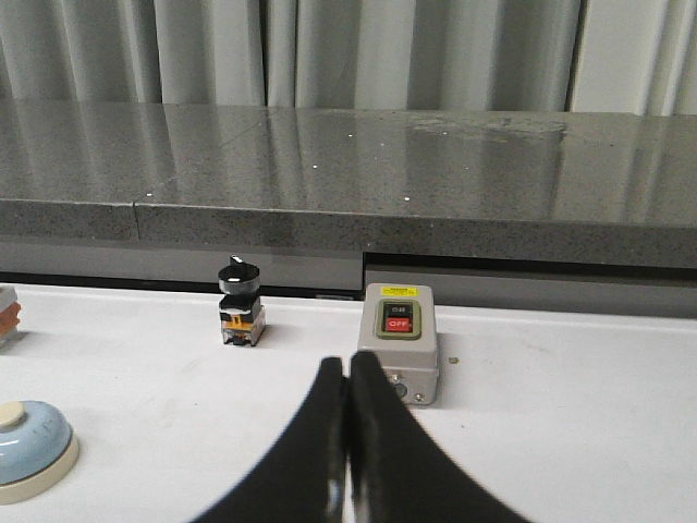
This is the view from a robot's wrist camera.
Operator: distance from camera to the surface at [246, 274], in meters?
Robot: The camera is 0.449 m from the surface at [246, 274].
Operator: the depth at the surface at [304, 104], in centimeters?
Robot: Close to 105.0 cm.
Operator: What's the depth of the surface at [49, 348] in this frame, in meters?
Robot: Approximately 0.463 m.
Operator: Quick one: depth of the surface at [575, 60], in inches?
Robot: Maybe 39.3 in.
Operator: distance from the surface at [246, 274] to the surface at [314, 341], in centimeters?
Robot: That's roughly 8.6 cm.
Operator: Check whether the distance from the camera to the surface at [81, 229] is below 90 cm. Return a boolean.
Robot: true
